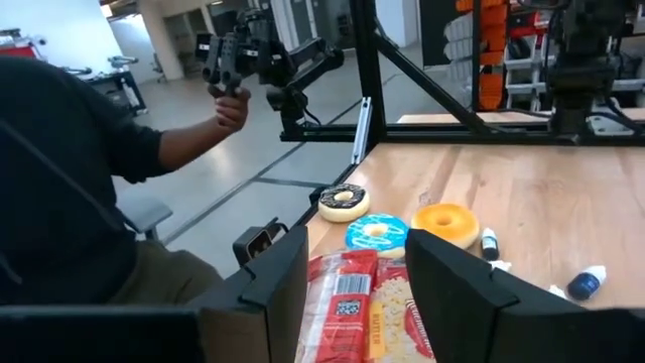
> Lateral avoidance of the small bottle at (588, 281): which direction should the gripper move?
Left.
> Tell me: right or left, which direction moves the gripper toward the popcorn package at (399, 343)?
Right.
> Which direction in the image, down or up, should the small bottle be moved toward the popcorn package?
Down.
